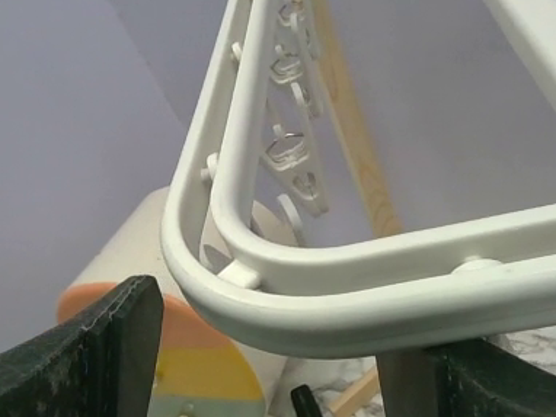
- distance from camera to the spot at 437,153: 64 centimetres
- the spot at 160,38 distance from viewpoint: 76 centimetres
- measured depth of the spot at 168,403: 62 centimetres
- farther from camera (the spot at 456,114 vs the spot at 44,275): The spot at 44,275
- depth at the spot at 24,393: 8 centimetres
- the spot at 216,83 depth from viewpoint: 17 centimetres
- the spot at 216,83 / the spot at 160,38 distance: 63 centimetres
